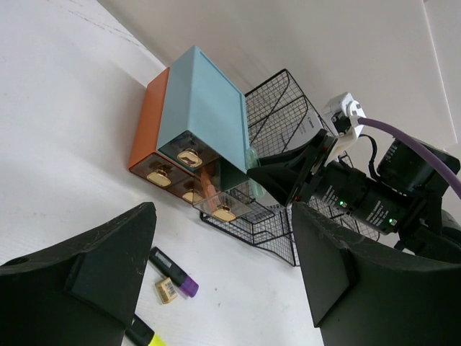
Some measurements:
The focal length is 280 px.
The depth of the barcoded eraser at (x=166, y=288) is 16.7 in.
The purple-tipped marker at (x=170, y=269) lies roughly 13.2 in from the fingertips.
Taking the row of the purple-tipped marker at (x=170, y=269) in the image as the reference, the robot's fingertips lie above it.
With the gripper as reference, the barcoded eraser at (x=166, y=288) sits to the left.
